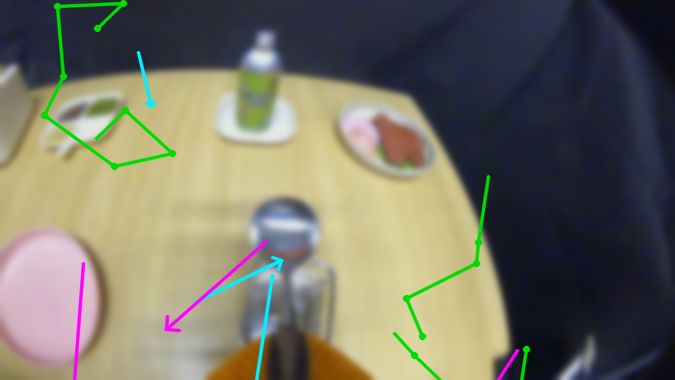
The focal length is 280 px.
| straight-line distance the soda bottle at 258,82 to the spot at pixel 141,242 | 30.0 cm. |
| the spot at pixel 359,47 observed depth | 64.8 cm. |
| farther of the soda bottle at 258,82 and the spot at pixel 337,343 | The soda bottle at 258,82. |
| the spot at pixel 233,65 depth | 63.9 cm. |
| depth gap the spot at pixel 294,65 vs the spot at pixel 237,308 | 39.6 cm. |
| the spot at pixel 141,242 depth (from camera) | 29.3 cm. |
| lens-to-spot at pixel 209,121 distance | 45.8 cm. |
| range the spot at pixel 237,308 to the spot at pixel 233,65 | 65.9 cm. |
